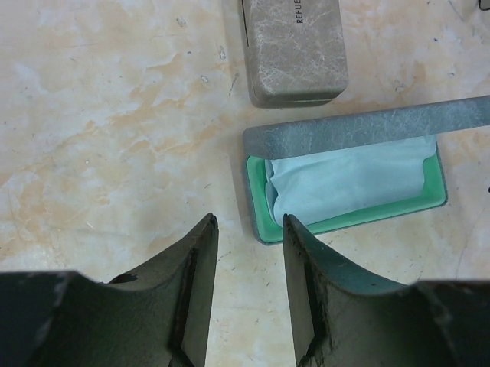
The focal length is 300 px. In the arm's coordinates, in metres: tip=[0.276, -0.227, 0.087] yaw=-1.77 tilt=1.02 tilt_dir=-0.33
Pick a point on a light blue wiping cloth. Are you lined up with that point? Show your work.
Light blue wiping cloth: pixel (317, 187)
Going straight down, the gripper lands at: (232, 223)
Gap right in the picture ≈ 0.065 m
Gap up in the picture ≈ 0.027 m
Picture right, in the arm's axes = (cos(yaw), sin(yaw)) = (cos(-1.77), sin(-1.77)) = (-0.198, -0.980)
Picture up, in the arm's axes = (-sin(yaw), cos(yaw)) = (0.980, -0.198)
Move = gap right * picture right + gap up * picture up = 0.065 * (-0.198, -0.980) + 0.027 * (0.980, -0.198) = (0.014, -0.069) m
New position = tip + move = (0.276, -0.227) + (0.014, -0.069) = (0.290, -0.296) m
Length of the move = sqrt(0.014^2 + (-0.069)^2) = 0.070 m
Lined up (within 0.02 m)? 0.070 >= 0.02, so no
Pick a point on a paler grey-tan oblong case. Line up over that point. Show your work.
Paler grey-tan oblong case: pixel (293, 42)
Going straight down, the gripper lands at: (232, 223)
Gap right in the picture ≈ 0.037 m
Gap up in the picture ≈ 0.122 m
Picture right, in the arm's axes = (cos(yaw), sin(yaw)) = (cos(-1.77), sin(-1.77)) = (-0.198, -0.980)
Picture up, in the arm's axes = (-sin(yaw), cos(yaw)) = (0.980, -0.198)
Move = gap right * picture right + gap up * picture up = 0.037 * (-0.198, -0.980) + 0.122 * (0.980, -0.198) = (0.112, -0.060) m
New position = tip + move = (0.276, -0.227) + (0.112, -0.060) = (0.388, -0.287) m
Length of the move = sqrt(0.112^2 + (-0.060)^2) = 0.127 m
Already lined up (within 0.02 m)? 0.127 >= 0.02, so no
